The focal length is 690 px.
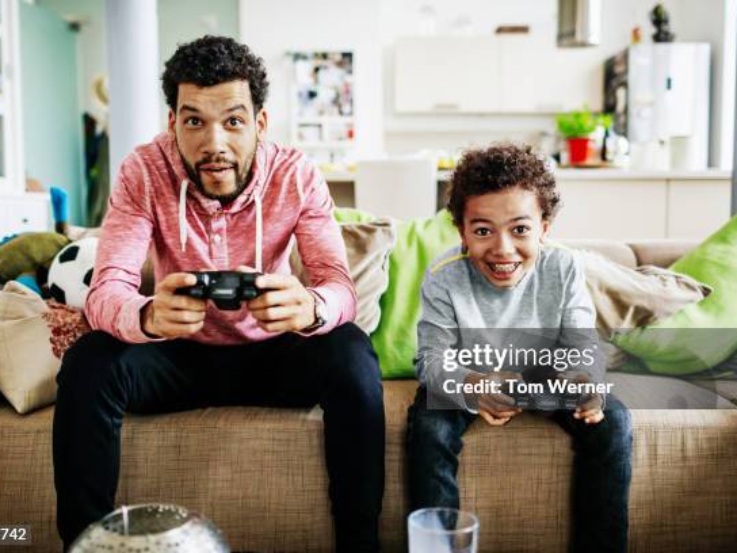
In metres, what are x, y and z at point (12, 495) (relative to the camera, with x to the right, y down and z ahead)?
(-0.64, 0.39, 1.22)

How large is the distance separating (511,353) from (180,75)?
0.79 metres

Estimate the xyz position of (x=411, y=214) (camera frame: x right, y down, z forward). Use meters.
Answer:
(0.20, -0.28, 3.17)

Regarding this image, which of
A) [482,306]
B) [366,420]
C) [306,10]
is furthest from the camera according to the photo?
[306,10]

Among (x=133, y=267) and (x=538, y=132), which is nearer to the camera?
(x=133, y=267)

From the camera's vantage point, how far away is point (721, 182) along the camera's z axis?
320 centimetres

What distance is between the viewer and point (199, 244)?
4.26 ft

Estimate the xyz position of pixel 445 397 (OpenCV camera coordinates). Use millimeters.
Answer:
(134, 213, 1209)

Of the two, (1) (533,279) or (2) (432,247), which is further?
(2) (432,247)

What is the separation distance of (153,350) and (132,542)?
0.67 meters

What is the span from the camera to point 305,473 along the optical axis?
4.05 ft

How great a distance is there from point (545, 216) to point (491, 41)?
15.8 ft

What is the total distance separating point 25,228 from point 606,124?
3128mm

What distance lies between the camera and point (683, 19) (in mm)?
5929

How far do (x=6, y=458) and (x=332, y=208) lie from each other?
0.77 meters

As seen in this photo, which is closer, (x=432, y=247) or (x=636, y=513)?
(x=636, y=513)

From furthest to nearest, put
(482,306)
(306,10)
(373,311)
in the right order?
(306,10) > (373,311) > (482,306)

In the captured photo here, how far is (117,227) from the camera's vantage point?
1244mm

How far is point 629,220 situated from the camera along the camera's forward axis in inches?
128

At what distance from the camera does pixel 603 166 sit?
3.46 meters

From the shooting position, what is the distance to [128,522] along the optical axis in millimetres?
585

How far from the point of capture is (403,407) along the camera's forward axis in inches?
51.8

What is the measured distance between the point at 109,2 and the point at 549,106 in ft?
14.0
